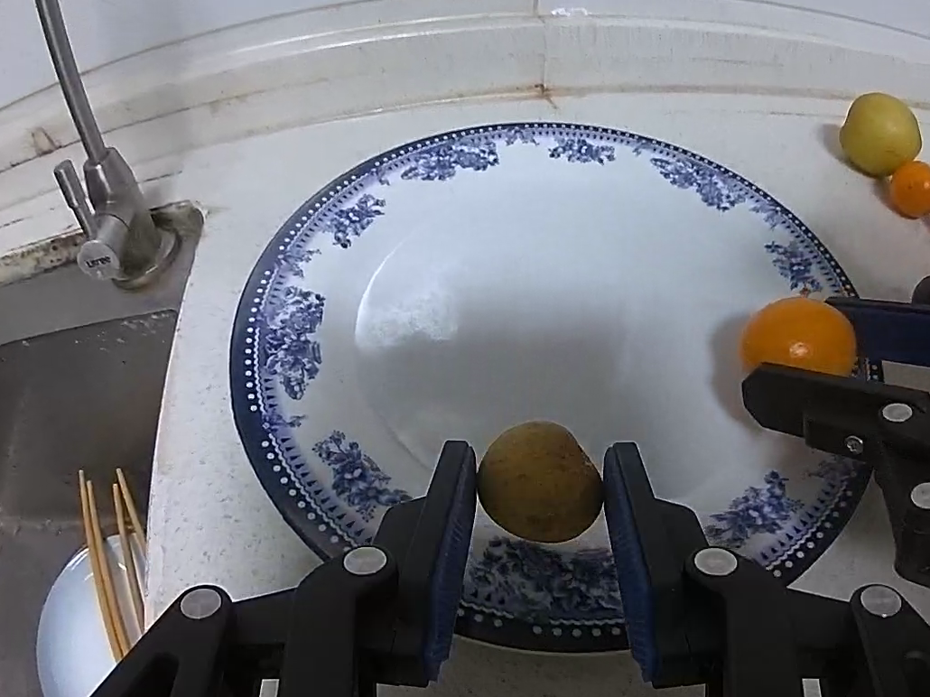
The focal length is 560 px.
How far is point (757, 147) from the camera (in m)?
0.28
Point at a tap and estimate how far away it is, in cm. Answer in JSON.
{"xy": [95, 236], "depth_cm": 16.9}
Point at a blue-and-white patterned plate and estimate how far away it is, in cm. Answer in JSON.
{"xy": [293, 336], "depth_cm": 16.2}
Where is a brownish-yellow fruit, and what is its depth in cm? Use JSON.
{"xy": [542, 480], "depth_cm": 11.2}
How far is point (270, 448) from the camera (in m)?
0.13
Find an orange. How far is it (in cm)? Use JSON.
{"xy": [799, 334], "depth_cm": 13.8}
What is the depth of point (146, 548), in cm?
12.2
